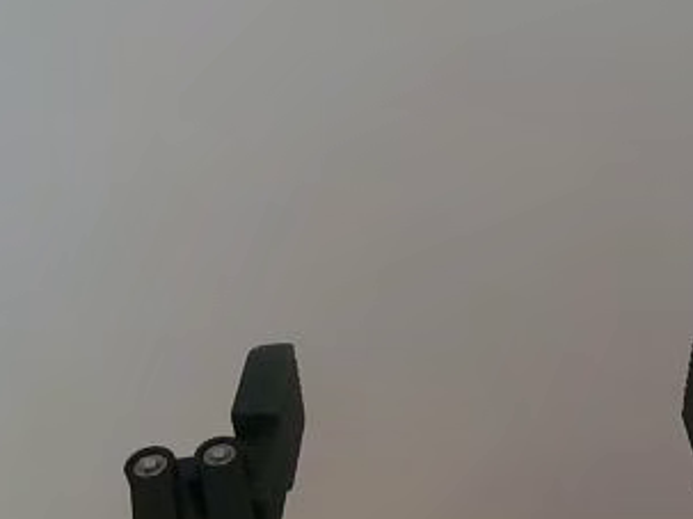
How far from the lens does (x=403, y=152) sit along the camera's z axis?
430 millimetres

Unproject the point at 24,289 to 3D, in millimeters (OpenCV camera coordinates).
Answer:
(-146, 14, 436)

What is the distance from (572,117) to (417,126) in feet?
0.253

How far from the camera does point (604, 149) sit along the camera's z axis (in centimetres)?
43.7

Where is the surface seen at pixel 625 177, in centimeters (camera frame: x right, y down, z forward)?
(14.1, -4.2, 44.2)

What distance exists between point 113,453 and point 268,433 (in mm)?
323

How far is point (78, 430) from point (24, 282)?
3.10 inches

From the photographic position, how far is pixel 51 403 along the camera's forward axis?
0.455 m

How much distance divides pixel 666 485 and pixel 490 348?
13.8 centimetres

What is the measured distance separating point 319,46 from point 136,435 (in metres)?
0.210

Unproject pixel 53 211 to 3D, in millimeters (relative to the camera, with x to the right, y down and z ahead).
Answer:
(-129, -21, 424)

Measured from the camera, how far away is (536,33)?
1.380 ft

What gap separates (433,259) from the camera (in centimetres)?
44.7

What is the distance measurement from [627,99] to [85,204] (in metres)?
0.260

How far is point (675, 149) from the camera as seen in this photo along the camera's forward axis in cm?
44.0

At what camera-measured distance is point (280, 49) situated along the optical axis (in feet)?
1.355

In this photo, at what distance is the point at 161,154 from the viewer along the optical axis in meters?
0.421

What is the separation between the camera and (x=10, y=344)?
0.446 meters
